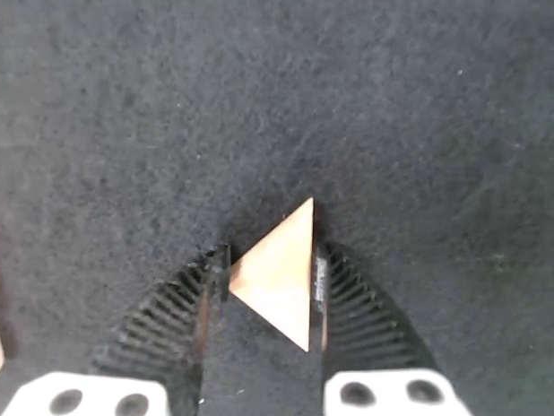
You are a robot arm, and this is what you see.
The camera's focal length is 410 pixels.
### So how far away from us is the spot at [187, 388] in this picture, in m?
0.083 m

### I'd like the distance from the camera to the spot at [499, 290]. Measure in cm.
12.2 cm

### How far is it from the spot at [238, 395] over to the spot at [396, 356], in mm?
73 mm

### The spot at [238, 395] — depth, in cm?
13.9 cm

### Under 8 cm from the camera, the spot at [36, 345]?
no

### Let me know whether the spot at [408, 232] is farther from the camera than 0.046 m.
yes

